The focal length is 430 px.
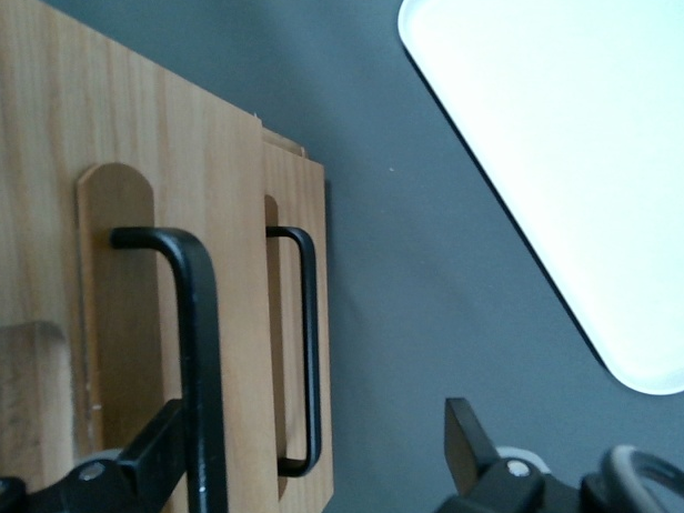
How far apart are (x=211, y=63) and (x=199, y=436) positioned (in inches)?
16.15

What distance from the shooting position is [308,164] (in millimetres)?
354

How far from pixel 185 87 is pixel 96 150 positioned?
5.7 cm

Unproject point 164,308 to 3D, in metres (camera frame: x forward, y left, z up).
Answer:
(0.162, 0.068, -0.020)

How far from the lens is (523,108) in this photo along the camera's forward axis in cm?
34.2

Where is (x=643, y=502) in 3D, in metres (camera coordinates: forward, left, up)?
(0.083, -0.059, -0.048)

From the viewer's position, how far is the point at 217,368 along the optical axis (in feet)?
0.422

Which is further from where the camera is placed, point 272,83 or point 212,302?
point 272,83

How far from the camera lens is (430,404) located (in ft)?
1.268

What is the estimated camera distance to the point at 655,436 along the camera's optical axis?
12.97 inches

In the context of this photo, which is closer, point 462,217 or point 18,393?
point 18,393

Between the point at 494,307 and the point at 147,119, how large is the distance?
0.302 meters

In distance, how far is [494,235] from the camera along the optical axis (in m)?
0.359

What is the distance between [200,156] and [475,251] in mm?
253

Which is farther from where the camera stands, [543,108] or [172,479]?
[543,108]

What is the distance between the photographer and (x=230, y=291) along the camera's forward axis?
0.205 m

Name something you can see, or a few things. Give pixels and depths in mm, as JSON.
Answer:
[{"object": "grey table", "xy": [414, 271], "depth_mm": 382}]

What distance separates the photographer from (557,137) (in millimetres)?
336
